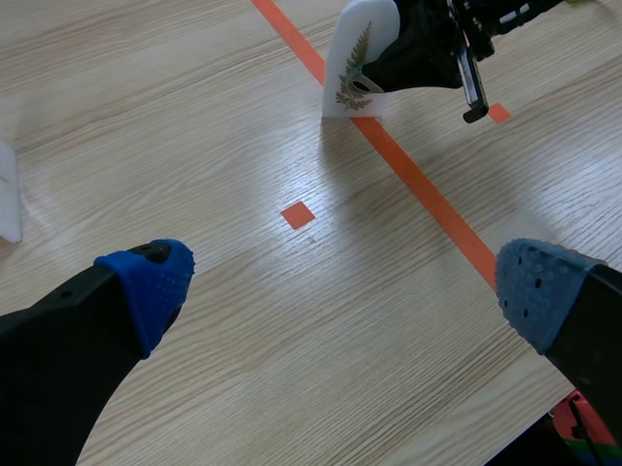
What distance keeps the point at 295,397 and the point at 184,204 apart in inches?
6.54

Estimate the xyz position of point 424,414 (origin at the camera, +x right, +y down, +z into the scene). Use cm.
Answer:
(7.0, 11.2, 24.3)

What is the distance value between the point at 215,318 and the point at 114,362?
0.186m

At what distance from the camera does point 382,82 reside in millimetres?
265

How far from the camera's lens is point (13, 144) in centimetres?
31.7

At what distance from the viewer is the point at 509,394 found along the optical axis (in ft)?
0.813

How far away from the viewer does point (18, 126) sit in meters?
0.324

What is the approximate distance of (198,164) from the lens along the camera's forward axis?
0.312 m

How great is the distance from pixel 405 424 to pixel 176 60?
1.185 feet

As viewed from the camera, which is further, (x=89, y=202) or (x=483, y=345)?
(x=89, y=202)

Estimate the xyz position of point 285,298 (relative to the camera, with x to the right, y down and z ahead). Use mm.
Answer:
(-21, 41, 270)

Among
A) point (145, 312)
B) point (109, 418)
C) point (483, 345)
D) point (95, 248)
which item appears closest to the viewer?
point (145, 312)

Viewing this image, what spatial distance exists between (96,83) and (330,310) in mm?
294

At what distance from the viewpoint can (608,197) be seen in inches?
12.05

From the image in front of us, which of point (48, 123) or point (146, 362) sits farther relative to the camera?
point (48, 123)

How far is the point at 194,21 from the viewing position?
377mm

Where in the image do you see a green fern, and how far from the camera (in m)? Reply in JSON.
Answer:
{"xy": [355, 64], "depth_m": 0.274}

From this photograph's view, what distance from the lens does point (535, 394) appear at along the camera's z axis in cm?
24.8
